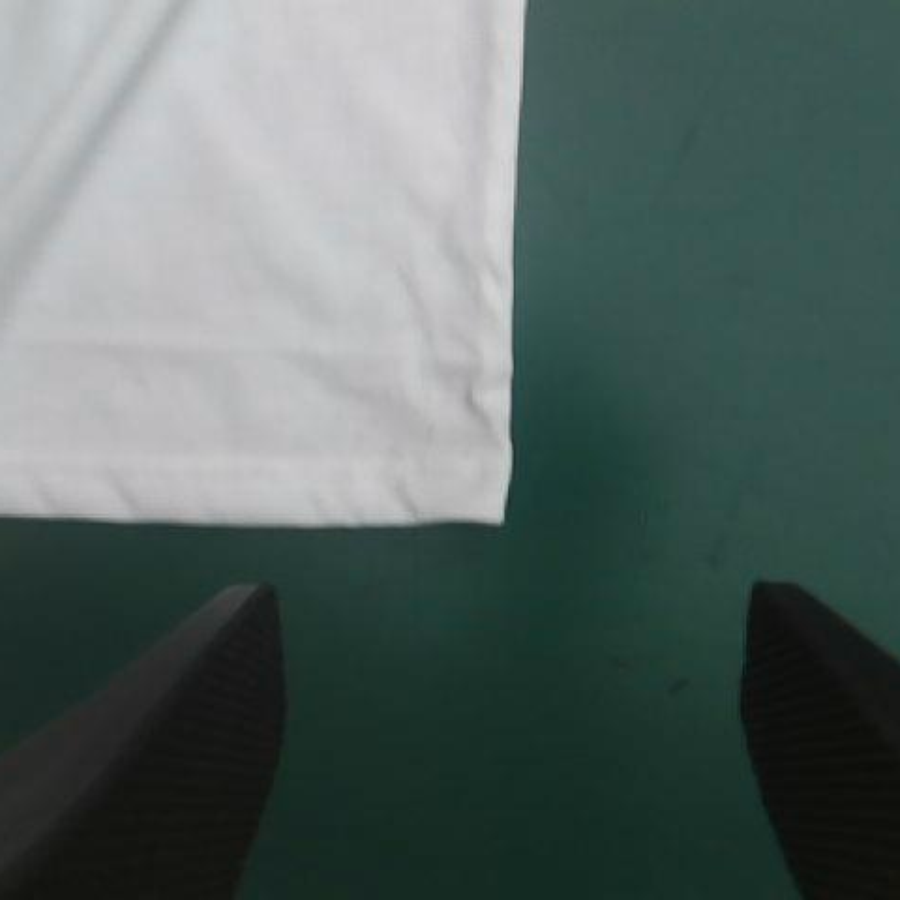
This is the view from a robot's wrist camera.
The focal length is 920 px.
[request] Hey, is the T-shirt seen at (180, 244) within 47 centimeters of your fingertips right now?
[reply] Yes
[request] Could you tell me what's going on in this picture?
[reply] A piece of white fabric with hemmed edges lies on a dark green surface, with one of its corners near the middle of the view. Two dark, ridged gripper fingers reach in from the bottom left and bottom right, and nothing is held between them.
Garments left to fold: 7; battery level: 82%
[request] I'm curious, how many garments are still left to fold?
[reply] There are 7 garments left to fold.
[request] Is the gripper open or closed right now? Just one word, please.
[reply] Open
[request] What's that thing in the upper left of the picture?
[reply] It's a piece of white cloth with stitched hems and a few wrinkles.
